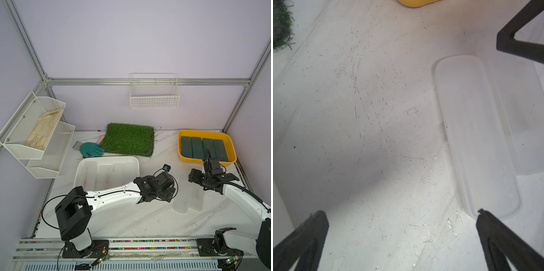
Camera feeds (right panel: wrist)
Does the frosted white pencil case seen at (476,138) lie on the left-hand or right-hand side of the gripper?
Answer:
right
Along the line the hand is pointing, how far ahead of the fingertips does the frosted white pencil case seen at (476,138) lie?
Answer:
roughly 134 millimeters
